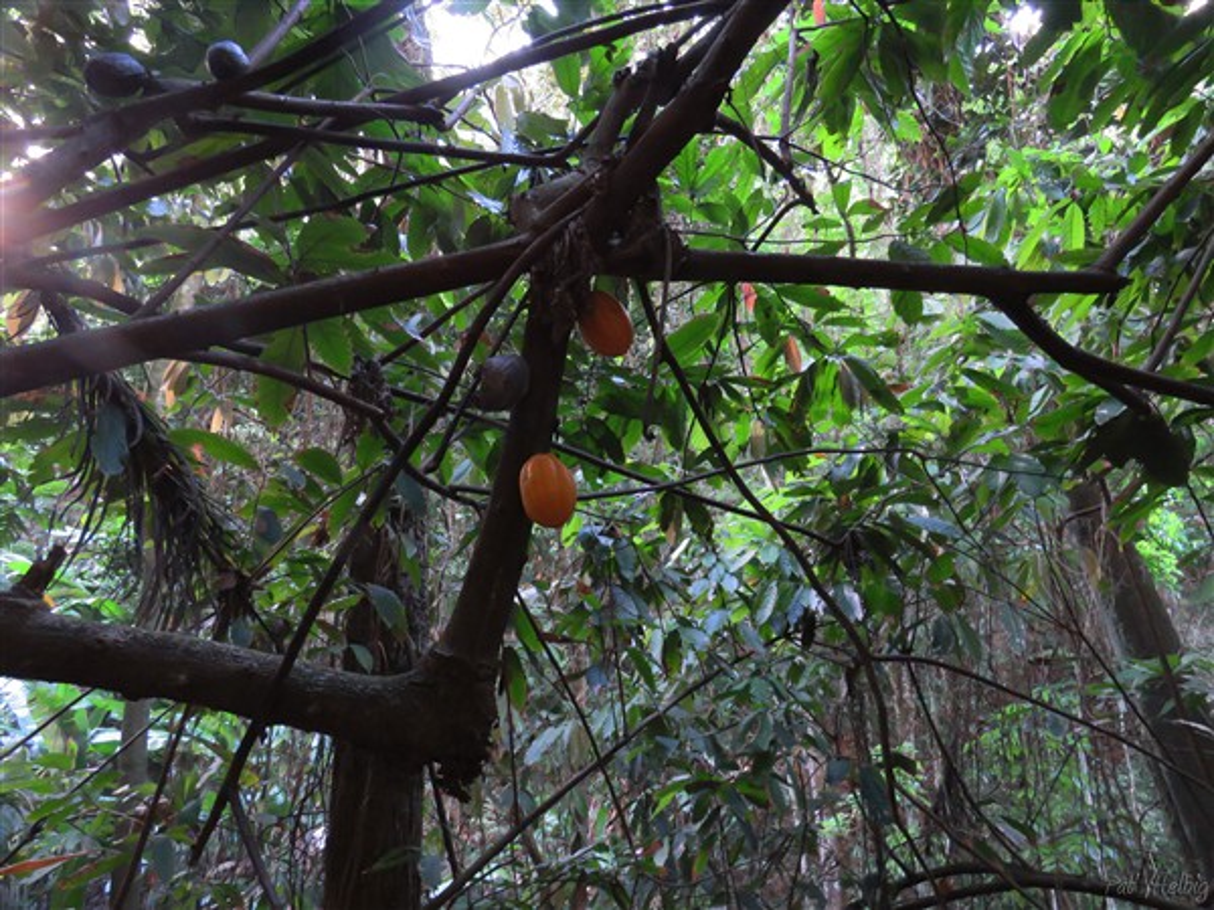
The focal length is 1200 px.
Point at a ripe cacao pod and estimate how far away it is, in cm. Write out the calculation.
Position in the image: (547, 490)
Opposite edges: (539, 453), (557, 526)
Apparent size = sqrt((557 - 539)**2 + (526 - 453)**2) = 75 px
Actual size ~ 13.2 cm
Distance = focal length * actual size / apparent size = 1200 * 13.2 / 75 = 211.2 cm
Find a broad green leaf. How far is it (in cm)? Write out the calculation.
Position in the image: (221, 253)
Opposite edges: (140, 231), (286, 278)
Apparent size = sqrt((286 - 140)**2 + (278 - 231)**2) = 153 px
Actual size ~ 28.3 cm
Distance = focal length * actual size / apparent size = 1200 * 28.3 / 153 = 222.0 cm
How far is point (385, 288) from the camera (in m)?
2.029
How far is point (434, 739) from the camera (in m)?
2.297
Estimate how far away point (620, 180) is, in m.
1.998
